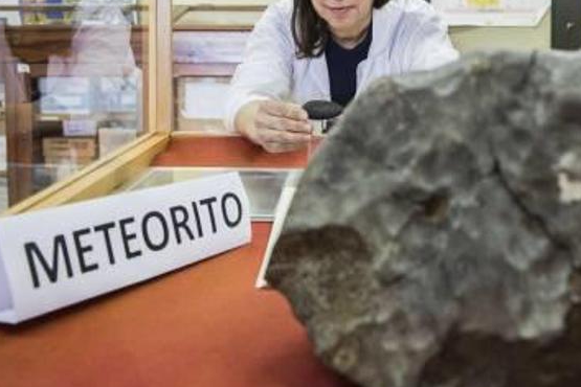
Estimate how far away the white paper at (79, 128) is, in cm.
160.5
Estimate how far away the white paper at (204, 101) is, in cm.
241.0
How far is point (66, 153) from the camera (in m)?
1.48
